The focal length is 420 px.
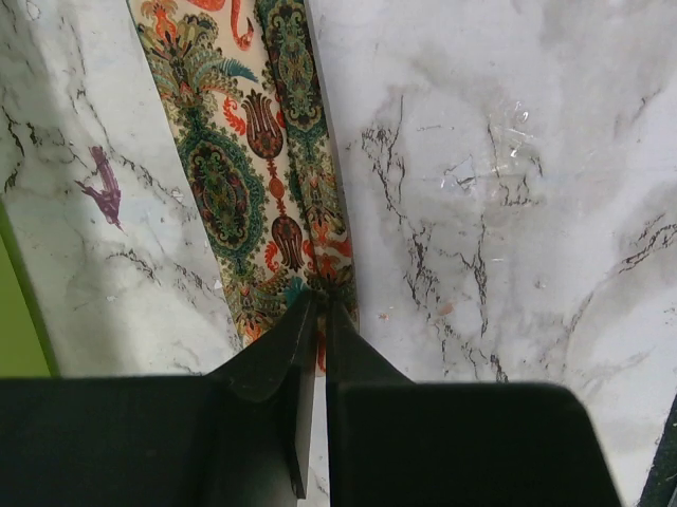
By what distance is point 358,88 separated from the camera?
0.123m

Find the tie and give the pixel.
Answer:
(238, 180)

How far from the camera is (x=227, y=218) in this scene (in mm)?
139

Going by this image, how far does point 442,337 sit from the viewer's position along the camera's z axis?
0.157m

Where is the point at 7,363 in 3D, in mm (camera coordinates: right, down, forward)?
(-117, 37, 144)

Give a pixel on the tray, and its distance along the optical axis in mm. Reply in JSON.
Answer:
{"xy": [13, 306], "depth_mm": 150}

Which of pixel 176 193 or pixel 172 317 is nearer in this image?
pixel 176 193

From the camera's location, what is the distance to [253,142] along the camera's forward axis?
0.418 feet

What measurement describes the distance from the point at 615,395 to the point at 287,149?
0.515 ft

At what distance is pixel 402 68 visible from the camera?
0.120 meters

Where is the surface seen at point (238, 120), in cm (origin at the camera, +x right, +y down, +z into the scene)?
(-3.1, -4.2, 12.5)

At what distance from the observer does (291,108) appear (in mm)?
123

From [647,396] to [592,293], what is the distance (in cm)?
5.6

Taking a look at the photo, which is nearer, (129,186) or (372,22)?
(372,22)

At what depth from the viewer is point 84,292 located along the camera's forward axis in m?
0.161

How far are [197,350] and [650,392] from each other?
181 millimetres

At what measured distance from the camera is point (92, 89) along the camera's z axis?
0.424 feet

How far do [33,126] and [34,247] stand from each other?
46mm

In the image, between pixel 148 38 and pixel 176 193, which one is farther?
pixel 176 193
